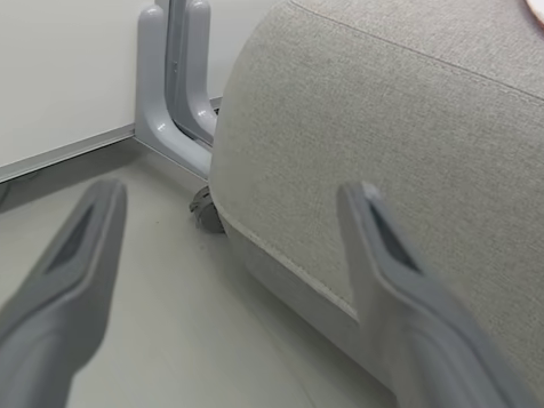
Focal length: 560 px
> whats closer to the camera the spot at pixel (x=285, y=215) or the spot at pixel (x=294, y=370)
The spot at pixel (x=285, y=215) is in front.
> What's the depth of the spot at pixel (x=152, y=15) in this frame?
67.0 centimeters from the camera.
> Range to the spot at pixel (x=314, y=358)?
It's 57.6 centimeters away.
> What depth would a depth sensor at the camera report for the spot at pixel (x=121, y=22)?
Its depth is about 64.6 centimeters.
> How far away does the spot at pixel (x=108, y=84) sit from the point where this was shot?
It's about 67.8 centimeters away.
> What distance separates the spot at pixel (x=273, y=396) from the camera?
Maybe 53.5 centimeters.
> need distance the spot at pixel (x=314, y=358) to the spot at pixel (x=285, y=215)
Looks like 17.3 centimeters.
